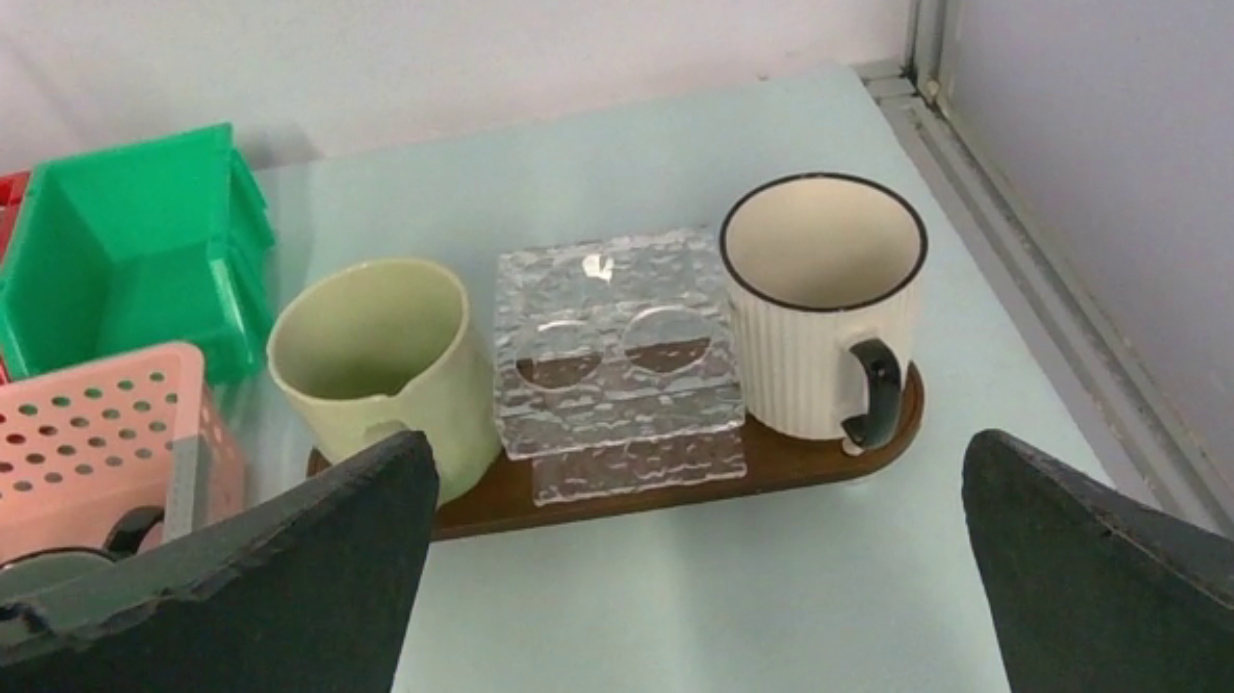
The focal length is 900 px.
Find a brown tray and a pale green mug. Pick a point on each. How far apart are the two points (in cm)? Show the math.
Brown tray: at (641, 500), depth ≈ 42.0 cm
Pale green mug: at (381, 365), depth ≈ 43.1 cm
Offset across the image ≈ 14.1 cm
Depth offset = 43.1 − 42.0 = 1.1 cm
Total distance = √(offset across the image² + depth offset²) = √(14.1² + 1.1²) = 14.1 cm
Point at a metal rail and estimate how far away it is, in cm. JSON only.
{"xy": [1037, 281], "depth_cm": 55.6}
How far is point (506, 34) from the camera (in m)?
0.656
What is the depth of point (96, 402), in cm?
43.2
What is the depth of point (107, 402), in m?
0.434
